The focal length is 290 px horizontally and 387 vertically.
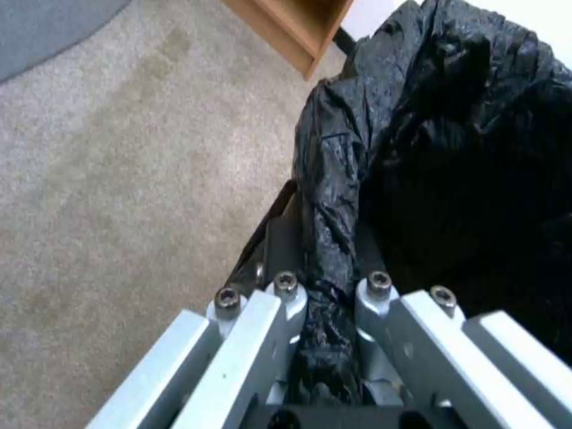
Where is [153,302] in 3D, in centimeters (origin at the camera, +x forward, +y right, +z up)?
(37.1, -16.7, -8.3)

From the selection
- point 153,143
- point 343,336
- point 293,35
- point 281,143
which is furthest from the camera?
point 293,35

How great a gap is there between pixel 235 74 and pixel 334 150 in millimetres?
614

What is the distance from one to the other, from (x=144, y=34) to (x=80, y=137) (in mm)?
237

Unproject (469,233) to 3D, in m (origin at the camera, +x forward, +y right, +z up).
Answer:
(0.204, 0.129, -0.010)

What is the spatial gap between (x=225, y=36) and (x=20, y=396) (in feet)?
2.090

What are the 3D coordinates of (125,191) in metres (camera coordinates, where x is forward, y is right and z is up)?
(0.413, -0.226, 0.025)

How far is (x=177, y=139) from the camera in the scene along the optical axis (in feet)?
1.643

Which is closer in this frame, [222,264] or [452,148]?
[452,148]

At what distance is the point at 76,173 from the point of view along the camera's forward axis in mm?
386

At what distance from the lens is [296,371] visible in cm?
9.0

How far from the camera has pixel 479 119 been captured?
0.558 feet

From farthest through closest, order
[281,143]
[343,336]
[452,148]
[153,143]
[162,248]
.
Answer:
[281,143]
[153,143]
[162,248]
[452,148]
[343,336]

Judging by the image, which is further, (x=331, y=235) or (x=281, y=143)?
(x=281, y=143)

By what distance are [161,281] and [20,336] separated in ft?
0.464

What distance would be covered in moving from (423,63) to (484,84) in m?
0.037

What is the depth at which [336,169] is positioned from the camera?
0.109m

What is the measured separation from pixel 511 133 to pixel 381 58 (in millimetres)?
100

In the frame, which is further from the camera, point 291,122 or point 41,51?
point 291,122

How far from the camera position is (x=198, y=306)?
15.75 inches

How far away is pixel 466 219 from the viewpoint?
0.661ft

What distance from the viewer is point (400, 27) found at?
0.464ft

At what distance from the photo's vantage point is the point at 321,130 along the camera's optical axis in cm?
11.5
